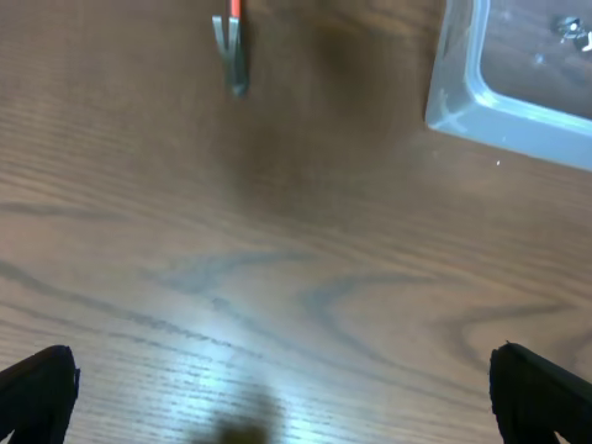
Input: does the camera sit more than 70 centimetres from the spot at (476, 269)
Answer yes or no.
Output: No.
